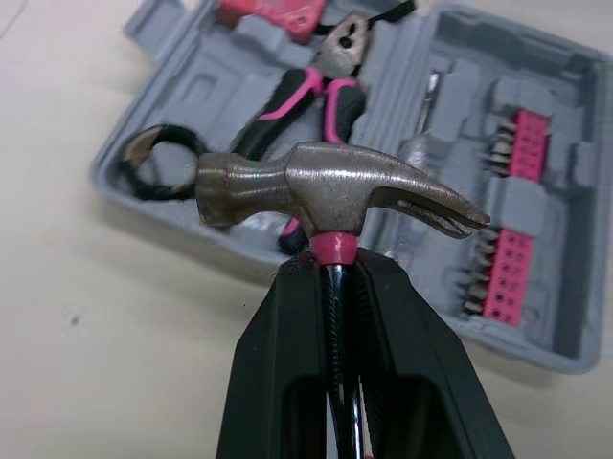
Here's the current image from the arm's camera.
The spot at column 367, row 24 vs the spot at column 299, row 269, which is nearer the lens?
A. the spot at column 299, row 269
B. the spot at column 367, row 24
A
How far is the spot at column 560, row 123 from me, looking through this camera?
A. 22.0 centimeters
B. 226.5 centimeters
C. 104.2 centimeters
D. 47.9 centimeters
A
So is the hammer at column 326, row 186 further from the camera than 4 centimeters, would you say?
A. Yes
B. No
A
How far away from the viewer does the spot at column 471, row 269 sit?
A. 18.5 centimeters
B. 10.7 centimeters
A
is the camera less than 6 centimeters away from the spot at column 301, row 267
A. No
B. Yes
A
